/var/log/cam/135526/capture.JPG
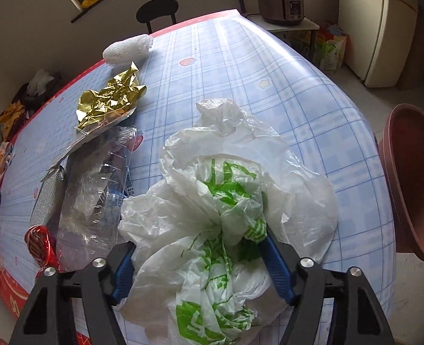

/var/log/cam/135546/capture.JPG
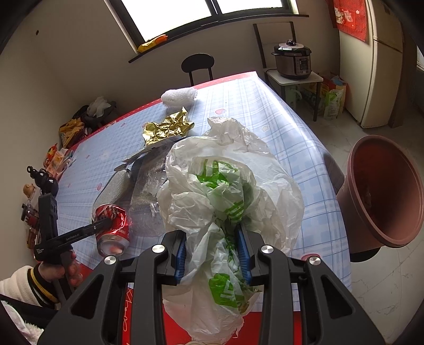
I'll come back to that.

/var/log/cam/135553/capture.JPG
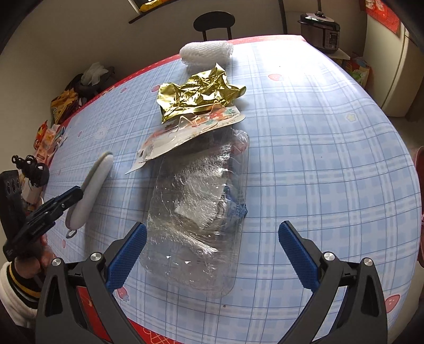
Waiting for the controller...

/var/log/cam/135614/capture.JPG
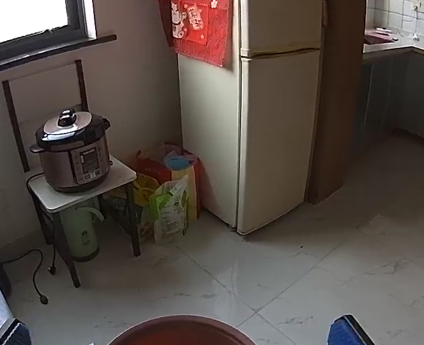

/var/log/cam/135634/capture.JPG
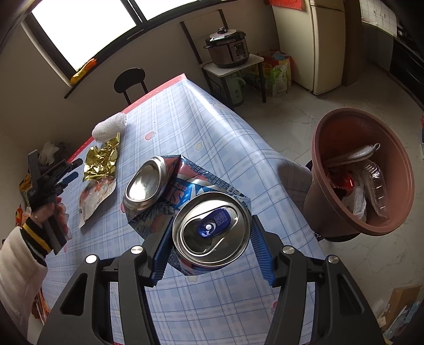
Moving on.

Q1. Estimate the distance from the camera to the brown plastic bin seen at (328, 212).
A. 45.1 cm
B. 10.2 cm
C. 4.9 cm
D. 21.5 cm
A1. D.

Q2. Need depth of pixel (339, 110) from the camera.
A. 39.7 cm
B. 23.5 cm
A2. B.

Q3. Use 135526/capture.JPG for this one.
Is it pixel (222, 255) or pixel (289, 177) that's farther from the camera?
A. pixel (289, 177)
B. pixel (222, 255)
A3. A.

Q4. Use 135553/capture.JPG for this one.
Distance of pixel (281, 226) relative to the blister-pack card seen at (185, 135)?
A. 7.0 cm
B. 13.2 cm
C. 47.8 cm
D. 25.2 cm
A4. B.

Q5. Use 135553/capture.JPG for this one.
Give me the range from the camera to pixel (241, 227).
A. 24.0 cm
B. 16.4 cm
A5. B.

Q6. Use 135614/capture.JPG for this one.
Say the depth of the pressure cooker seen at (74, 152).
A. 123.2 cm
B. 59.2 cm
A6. A.

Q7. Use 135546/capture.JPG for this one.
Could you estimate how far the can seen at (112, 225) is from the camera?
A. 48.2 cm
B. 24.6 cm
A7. B.

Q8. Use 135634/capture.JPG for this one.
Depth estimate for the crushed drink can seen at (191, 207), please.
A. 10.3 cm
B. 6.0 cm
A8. A.

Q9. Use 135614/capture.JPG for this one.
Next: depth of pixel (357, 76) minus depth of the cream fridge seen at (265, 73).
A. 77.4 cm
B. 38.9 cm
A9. B.

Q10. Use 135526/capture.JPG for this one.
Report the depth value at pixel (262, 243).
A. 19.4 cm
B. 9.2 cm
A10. B.

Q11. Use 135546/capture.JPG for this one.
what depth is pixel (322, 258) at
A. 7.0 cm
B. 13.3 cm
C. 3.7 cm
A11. B.

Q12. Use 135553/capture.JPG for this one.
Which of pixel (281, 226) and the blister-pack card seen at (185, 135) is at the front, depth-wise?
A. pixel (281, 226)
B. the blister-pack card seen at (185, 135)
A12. A.

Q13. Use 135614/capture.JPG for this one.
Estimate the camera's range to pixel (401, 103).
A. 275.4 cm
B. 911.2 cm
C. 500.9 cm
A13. A.

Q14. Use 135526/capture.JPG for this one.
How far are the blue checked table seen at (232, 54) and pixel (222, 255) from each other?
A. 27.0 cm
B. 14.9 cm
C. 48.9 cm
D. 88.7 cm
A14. A.

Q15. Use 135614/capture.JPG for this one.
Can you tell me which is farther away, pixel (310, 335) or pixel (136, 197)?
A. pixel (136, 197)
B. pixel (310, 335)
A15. A.

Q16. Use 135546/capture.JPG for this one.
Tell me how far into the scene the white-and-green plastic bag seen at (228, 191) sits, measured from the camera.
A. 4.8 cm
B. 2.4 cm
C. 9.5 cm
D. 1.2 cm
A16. C.

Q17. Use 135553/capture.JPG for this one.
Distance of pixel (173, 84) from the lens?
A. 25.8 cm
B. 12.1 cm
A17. A.

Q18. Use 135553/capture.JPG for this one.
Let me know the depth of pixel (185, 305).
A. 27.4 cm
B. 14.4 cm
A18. B.

